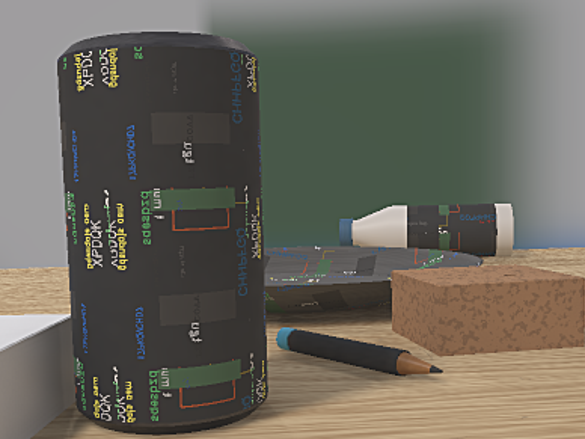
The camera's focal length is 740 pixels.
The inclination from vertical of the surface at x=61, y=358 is 0°.
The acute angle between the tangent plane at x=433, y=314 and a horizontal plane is 90°.
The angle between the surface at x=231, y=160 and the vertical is 0°.
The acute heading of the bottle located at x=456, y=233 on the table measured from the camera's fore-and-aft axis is 81°.
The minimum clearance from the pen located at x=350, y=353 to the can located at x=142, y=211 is 5 cm.
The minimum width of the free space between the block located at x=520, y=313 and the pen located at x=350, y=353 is 3 cm.
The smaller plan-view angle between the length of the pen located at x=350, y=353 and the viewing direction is 41°.
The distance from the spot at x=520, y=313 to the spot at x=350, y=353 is 8 cm.
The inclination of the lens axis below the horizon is 2°.
